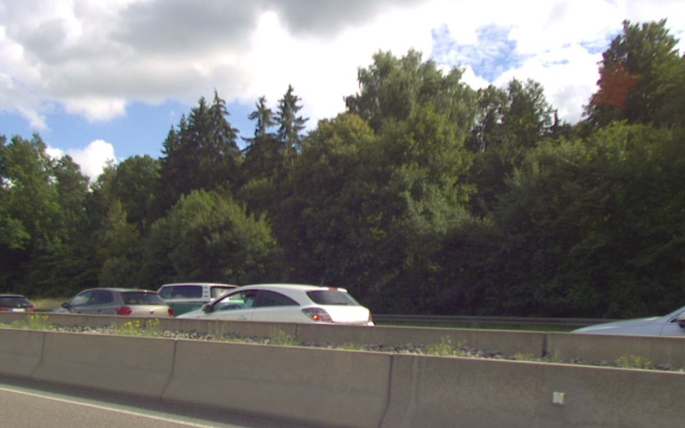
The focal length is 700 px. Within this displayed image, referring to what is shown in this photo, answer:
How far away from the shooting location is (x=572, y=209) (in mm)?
33179

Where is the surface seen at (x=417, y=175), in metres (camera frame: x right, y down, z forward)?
(4.39, -2.19, 41.56)

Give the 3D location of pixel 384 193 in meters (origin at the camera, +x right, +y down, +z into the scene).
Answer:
(2.43, -1.18, 41.71)

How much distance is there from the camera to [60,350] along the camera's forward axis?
10.7 m

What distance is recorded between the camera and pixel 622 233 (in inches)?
1275

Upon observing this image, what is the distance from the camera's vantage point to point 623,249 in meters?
32.9

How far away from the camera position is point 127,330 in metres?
11.4

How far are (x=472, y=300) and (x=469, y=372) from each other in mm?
32366

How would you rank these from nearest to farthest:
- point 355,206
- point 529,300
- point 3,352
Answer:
point 3,352, point 529,300, point 355,206

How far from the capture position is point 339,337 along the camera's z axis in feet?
29.1

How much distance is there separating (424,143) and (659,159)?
1476cm

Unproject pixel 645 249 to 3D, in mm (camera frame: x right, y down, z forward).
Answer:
(14118, 1659, 33213)

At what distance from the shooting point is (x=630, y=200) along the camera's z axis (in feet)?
105

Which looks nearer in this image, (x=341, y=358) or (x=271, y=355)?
(x=341, y=358)

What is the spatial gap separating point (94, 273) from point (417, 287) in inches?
1961

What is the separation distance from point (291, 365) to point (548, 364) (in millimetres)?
2971

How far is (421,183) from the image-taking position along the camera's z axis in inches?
1610

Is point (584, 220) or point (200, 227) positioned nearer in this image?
point (584, 220)

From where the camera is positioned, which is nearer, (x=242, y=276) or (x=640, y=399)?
(x=640, y=399)

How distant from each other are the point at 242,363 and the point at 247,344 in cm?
24

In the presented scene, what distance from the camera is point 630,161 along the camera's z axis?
32229 millimetres

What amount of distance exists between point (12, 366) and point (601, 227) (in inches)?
1301

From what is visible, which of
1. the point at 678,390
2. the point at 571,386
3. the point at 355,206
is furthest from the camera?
the point at 355,206
